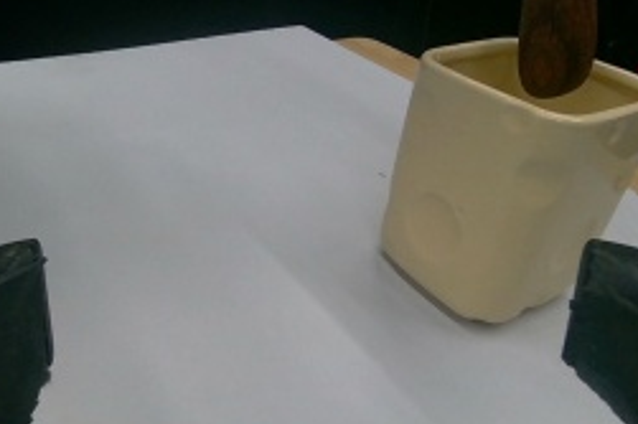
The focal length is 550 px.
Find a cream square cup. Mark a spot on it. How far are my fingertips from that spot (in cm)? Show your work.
Where the fingertips would meet: pixel (304, 255), depth ≈ 11.2 cm
Cream square cup: pixel (517, 163), depth ≈ 20.9 cm
Forward = object depth − fingertip depth = 20.9 − 11.2 = 9.7 cm
Right of the fingertips ≈ 8.8 cm
Down from the fingertips ≈ -2.9 cm
Straight-line distance = √(forward² + right² + down²) = √(9.7² + 8.8² + (-2.9)²) = 13.4 cm
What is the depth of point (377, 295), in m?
0.275
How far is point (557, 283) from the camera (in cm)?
26.0
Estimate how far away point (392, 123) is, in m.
0.441
